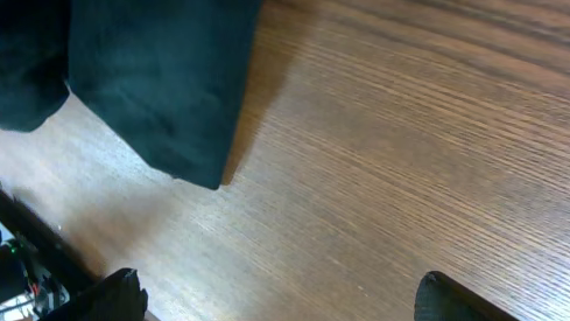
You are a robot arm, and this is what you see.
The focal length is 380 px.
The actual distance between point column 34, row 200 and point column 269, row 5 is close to 0.40 metres.
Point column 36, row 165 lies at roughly 0.43 metres from the camera.
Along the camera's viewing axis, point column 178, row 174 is 0.28 metres out.
